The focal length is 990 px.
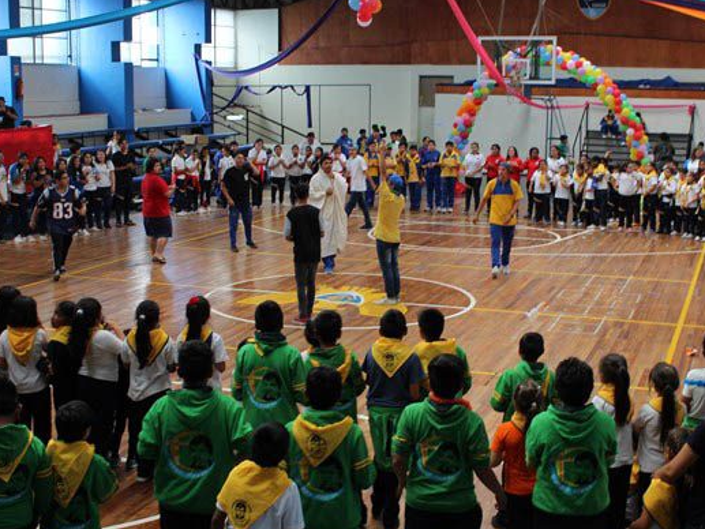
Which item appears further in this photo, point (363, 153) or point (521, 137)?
point (521, 137)

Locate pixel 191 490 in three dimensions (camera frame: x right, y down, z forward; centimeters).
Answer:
(-78, 109, 482)

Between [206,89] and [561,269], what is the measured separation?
58.5ft

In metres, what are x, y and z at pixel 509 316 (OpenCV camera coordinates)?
(1.92, 0.64, 12.15)

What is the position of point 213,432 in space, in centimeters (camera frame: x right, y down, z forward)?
(-68, 82, 485)

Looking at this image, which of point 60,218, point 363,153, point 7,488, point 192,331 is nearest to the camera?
point 7,488

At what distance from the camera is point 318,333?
580 centimetres

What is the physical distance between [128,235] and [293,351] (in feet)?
44.3

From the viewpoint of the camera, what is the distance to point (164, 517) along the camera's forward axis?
493 centimetres

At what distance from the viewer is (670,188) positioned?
1872cm

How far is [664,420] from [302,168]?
17472 mm

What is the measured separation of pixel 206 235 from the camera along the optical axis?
18757 millimetres

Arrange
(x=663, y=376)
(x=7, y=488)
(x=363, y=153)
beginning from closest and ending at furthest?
(x=7, y=488) → (x=663, y=376) → (x=363, y=153)

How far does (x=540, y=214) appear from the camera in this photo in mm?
21135

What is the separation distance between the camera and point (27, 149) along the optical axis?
19.3m

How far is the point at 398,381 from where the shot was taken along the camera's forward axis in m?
5.85

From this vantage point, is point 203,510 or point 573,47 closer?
point 203,510

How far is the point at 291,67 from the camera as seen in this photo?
3370cm

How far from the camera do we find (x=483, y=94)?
21653 millimetres

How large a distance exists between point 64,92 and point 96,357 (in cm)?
2180

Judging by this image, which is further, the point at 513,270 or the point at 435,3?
the point at 435,3

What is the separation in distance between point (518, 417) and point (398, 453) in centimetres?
82

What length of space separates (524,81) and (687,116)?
5.45 m
